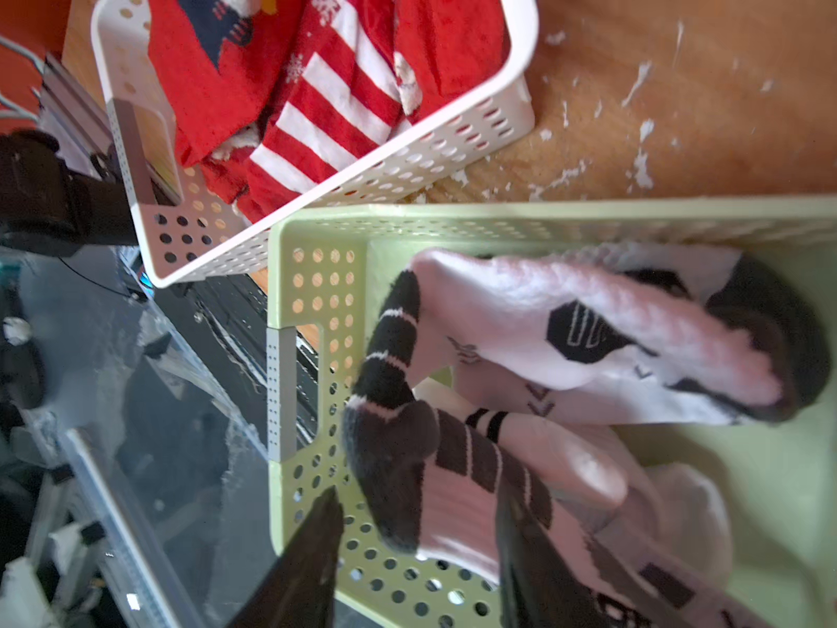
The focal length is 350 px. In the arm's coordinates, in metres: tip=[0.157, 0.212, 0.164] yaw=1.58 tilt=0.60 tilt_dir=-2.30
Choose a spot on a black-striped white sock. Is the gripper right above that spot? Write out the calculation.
Black-striped white sock: pixel (395, 451)
Where the gripper would land: (479, 433)
Error right in the image ≈ -0.014 m
Error up in the image ≈ 0.008 m (measured in the arm's xy plane; from this camera angle, the point appears below the landing spot)
Image right, in the arm's axes = (cos(yaw), sin(yaw)) = (cos(1.58), sin(1.58)) = (-0.009, 1.000)
Image up, in the arm's axes = (-sin(yaw), cos(yaw)) = (-1.000, -0.009)
Move = error right × image right + error up × image up = -0.014 × (-0.009, 1.000) + 0.008 × (-1.000, -0.009) = (-0.008, -0.014) m
Target = tip + move = (0.157, 0.212) + (-0.008, -0.014) = (0.149, 0.198) m
Distance to move = √((-0.008)² + (-0.014)²) = 0.016 m
Lined up (within 0.02 m)? 0.016 < 0.02, so yes
